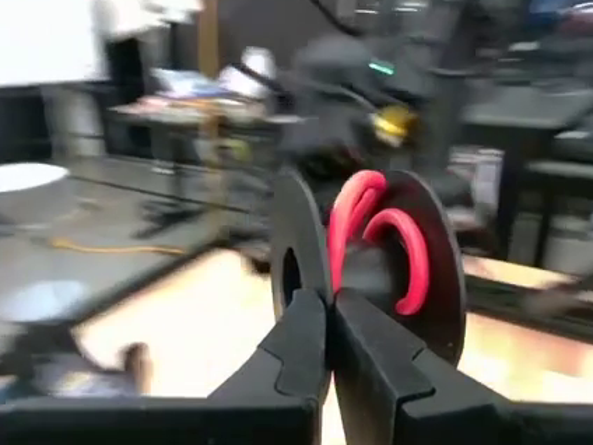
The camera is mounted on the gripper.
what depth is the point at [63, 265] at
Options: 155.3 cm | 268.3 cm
268.3 cm
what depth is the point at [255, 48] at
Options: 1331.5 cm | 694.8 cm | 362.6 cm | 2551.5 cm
362.6 cm
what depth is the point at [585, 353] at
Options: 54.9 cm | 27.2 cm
54.9 cm
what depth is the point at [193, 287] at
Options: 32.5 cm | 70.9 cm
70.9 cm
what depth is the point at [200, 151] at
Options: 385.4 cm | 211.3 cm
385.4 cm
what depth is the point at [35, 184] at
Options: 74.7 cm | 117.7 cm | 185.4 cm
185.4 cm
